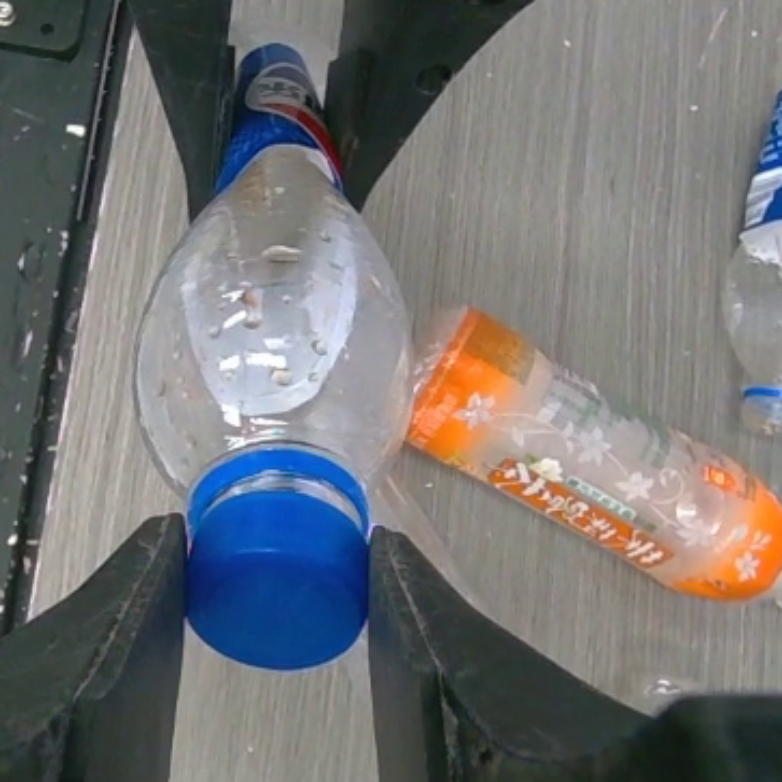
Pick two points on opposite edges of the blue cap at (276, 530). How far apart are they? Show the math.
Physical span ≈ 3.6 cm
Opposite edges: (276, 449), (276, 668)
Span in pixels = 668 − 449 = 219 px
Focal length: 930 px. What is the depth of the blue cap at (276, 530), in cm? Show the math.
Distance = focal length × physical span / span in pixels = 930 × 3.6 / 219 = 15.3 cm
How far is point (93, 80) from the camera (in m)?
0.448
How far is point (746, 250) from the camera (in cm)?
44.0
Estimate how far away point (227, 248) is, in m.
0.185
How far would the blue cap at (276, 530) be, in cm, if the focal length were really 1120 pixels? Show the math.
Distance = focal length × physical span / span in pixels = 1120 × 3.6 / 219 = 18.4 cm
